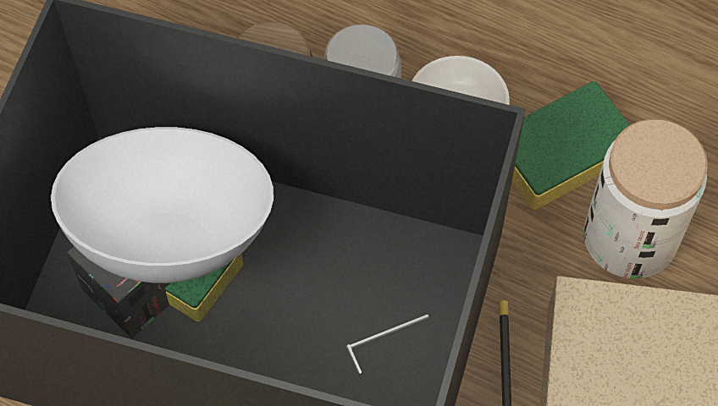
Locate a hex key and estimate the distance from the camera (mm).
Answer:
(378, 336), 1237 mm

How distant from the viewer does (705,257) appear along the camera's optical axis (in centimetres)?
127.7

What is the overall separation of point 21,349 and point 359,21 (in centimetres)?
48.4

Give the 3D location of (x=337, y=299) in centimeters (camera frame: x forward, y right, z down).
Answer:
(125.6, -1.9, 8.3)

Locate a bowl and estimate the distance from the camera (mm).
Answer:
(162, 203), 1207 mm

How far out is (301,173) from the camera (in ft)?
4.19

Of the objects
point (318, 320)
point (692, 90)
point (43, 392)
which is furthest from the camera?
point (692, 90)

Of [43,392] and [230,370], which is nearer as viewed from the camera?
[230,370]

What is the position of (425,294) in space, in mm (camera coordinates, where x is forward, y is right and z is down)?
(1258, 57, 79)

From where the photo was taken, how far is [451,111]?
1113 mm

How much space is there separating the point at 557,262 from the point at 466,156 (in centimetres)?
16.3

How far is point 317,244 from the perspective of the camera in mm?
1280

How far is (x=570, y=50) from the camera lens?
1.37 m

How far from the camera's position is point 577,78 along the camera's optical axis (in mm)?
1360

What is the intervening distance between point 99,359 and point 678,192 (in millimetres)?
462

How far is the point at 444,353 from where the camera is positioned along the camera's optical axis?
123.4 centimetres

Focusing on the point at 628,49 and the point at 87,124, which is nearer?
the point at 87,124

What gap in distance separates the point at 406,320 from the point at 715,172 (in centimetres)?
31.4

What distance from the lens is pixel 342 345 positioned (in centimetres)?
123.7
